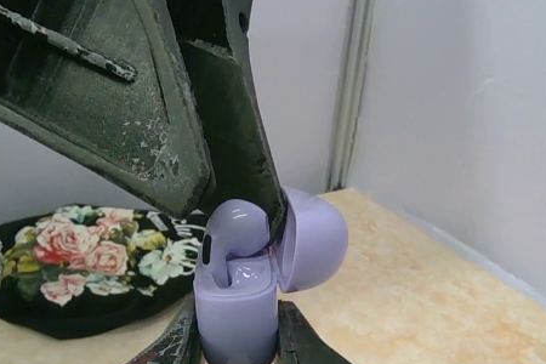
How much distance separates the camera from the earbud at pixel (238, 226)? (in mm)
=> Approximately 115 millimetres.
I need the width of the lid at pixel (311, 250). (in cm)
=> About 1.6 centimetres across.
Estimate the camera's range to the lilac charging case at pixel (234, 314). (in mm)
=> 108 millimetres or so.
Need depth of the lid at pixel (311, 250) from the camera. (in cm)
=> Estimated at 11.2 centimetres.
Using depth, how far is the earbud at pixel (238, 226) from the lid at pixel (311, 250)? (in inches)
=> Roughly 0.7 inches in a straight line.
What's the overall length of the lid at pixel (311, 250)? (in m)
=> It's about 0.024 metres long.
